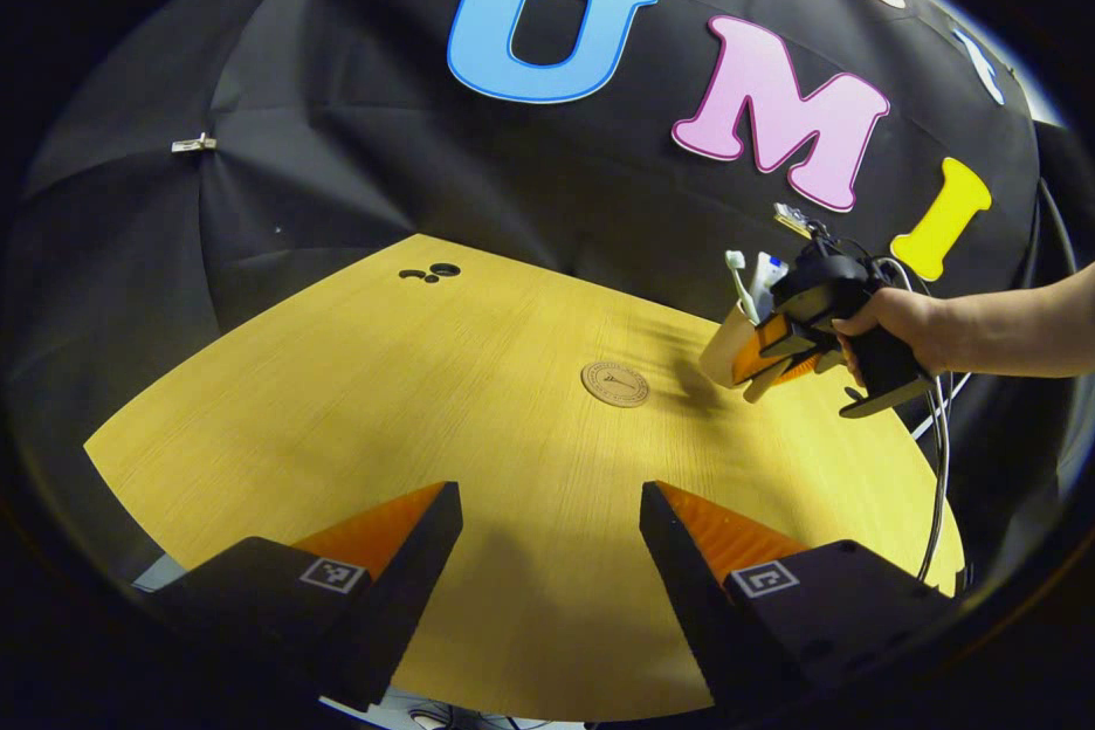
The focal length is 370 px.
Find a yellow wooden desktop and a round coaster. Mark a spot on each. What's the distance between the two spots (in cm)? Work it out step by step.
Yellow wooden desktop: at (463, 410), depth ≈ 35.1 cm
Round coaster: at (615, 384), depth ≈ 45.7 cm
Gap in the image plane ≈ 16.6 cm
Depth gap = 45.7 - 35.1 = 10.6 cm
Total distance = √(gap in the image plane² + depth gap²) = √(16.6² + 10.6²) = 19.7 cm
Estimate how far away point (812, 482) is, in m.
0.347
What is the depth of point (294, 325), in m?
0.369
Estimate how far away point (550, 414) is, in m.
0.380
